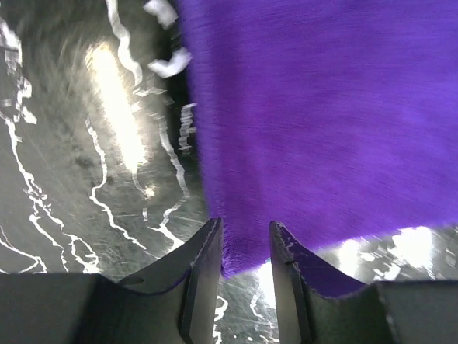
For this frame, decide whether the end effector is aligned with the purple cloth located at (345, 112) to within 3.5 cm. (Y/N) N
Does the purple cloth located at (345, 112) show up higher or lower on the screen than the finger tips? Higher
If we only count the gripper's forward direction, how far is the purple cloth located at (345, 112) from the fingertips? Roughly 1.7 in
